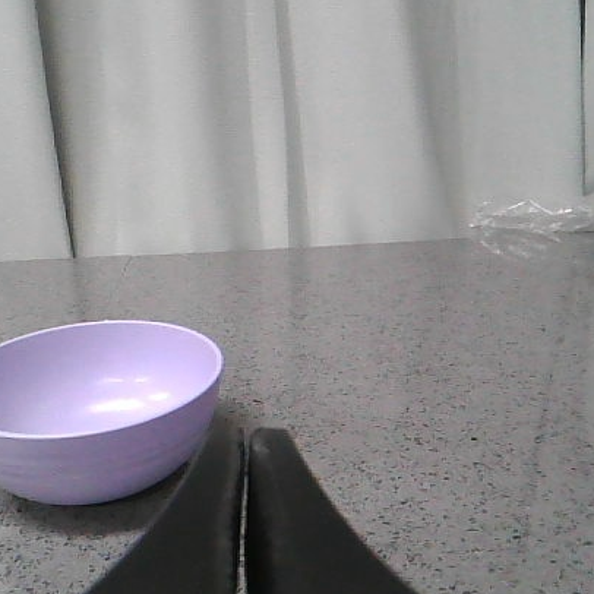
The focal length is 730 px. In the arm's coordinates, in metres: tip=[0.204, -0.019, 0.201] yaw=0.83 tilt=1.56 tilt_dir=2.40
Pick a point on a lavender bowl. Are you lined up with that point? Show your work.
Lavender bowl: at (81, 413)
Where the gripper would land if lowered vertically: below the image
Gap right in the image ≈ -0.091 m
Gap up in the image ≈ 0.250 m
Image right, in the arm's axes = (cos(yaw), sin(yaw)) = (cos(0.83), sin(0.83)) = (0.675, 0.738)
Image up, in the arm's axes = (-sin(yaw), cos(yaw)) = (-0.738, 0.675)
Move = gap right · image right + gap up · image up = -0.091 · (0.675, 0.738) + 0.250 · (-0.738, 0.675) = (-0.246, 0.102) m
New position = tip + move = (0.204, -0.019) + (-0.246, 0.102) = (-0.042, 0.083) m
Length of the move = √((-0.246)² + 0.102²) = 0.266 m
Lined up (within 0.02 m)? 0.266 ≥ 0.02, so no
